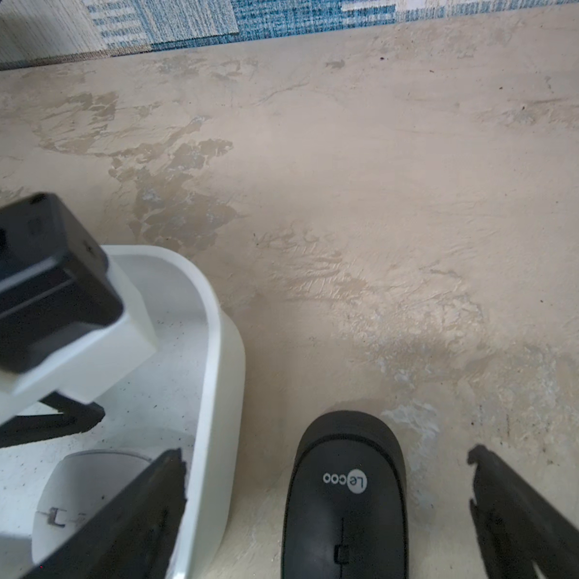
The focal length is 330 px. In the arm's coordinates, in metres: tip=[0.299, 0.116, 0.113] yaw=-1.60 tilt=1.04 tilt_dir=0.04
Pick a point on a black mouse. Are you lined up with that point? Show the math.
Black mouse: pixel (344, 537)
Going straight down, the gripper lands at: (346, 487)
Error right in the picture ≈ -0.001 m
Error up in the picture ≈ -0.018 m
Picture right, in the arm's axes = (cos(yaw), sin(yaw)) = (cos(-1.60), sin(-1.60)) = (-0.029, -1.000)
Picture up, in the arm's axes = (-sin(yaw), cos(yaw)) = (1.000, -0.029)
Move = error right × picture right + error up × picture up = -0.001 × (-0.029, -1.000) + (-0.018) × (1.000, -0.029) = (-0.018, 0.002) m
New position = tip + move = (0.299, 0.116) + (-0.018, 0.002) = (0.281, 0.118) m
Length of the move = √((-0.018)² + 0.002²) = 0.018 m
Lined up (within 0.02 m)? 0.018 < 0.02, so yes
